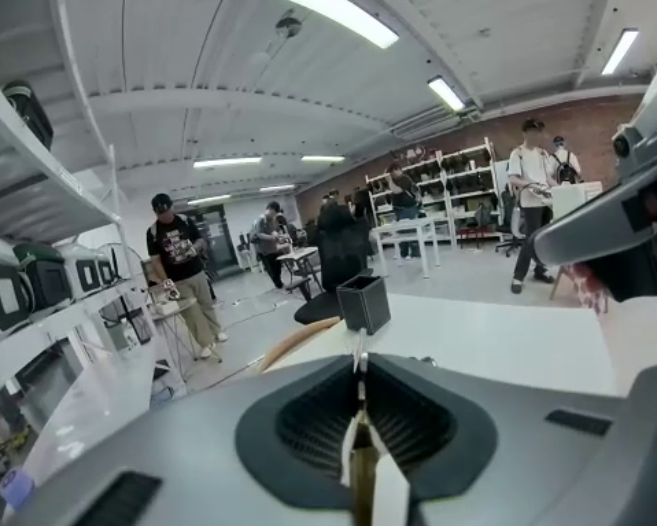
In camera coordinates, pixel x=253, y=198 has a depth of 504.4 centimeters.
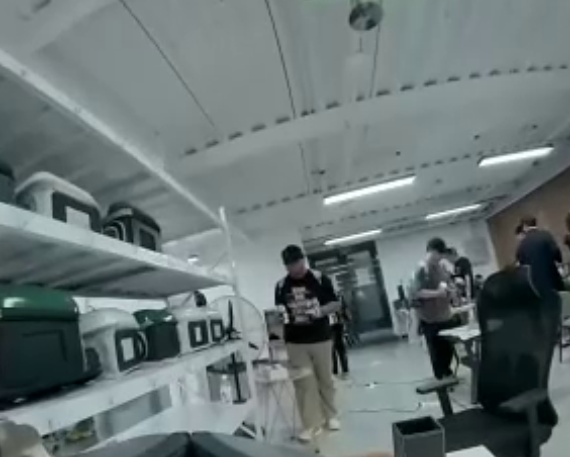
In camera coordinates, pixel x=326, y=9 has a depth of 176.2 centimeters.
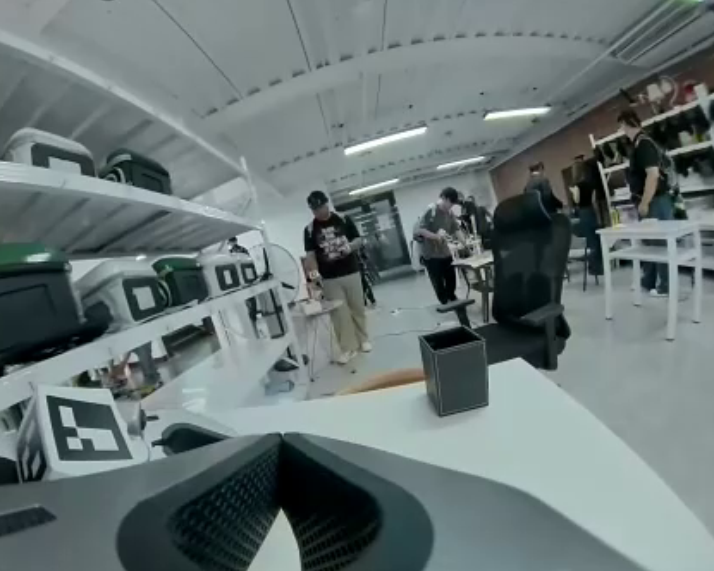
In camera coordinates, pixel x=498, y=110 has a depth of 319.1 centimeters.
